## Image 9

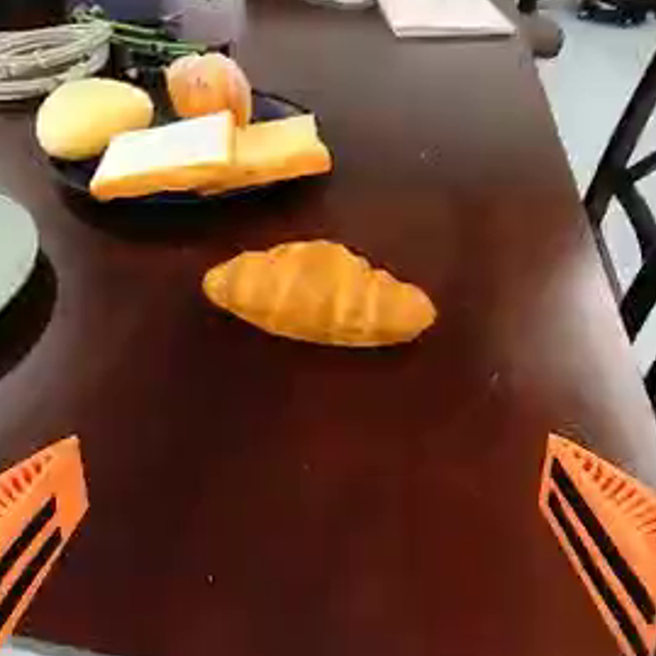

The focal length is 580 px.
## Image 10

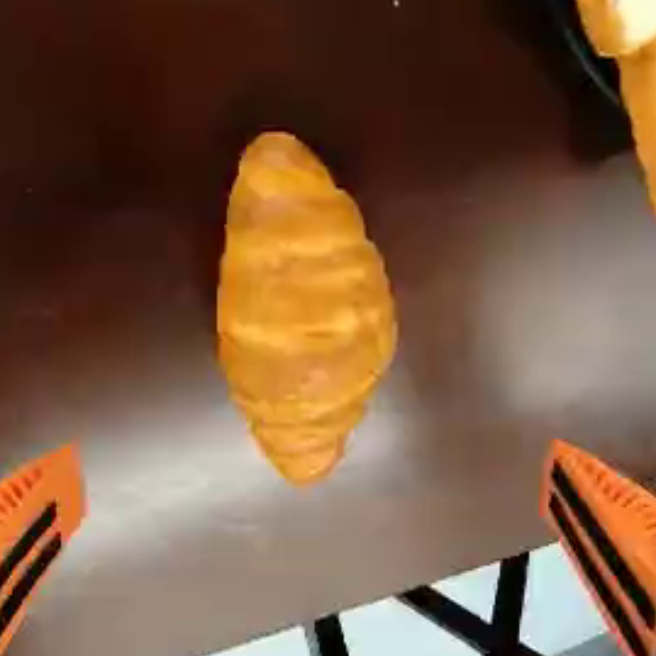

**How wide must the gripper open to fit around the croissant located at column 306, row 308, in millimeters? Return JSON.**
{"answer_mm": 63}

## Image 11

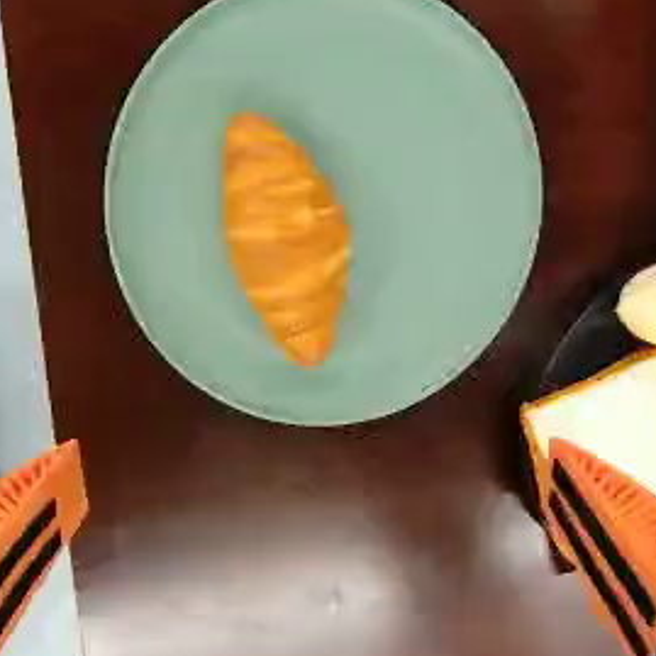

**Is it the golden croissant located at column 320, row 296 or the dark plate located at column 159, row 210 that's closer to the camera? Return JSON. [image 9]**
{"answer": "golden croissant"}

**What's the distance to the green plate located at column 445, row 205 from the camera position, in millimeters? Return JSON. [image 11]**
{"answer_mm": 345}

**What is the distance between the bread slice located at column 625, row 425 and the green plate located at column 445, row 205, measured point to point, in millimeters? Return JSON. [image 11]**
{"answer_mm": 185}

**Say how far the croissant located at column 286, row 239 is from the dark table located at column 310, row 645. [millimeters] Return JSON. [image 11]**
{"answer_mm": 297}

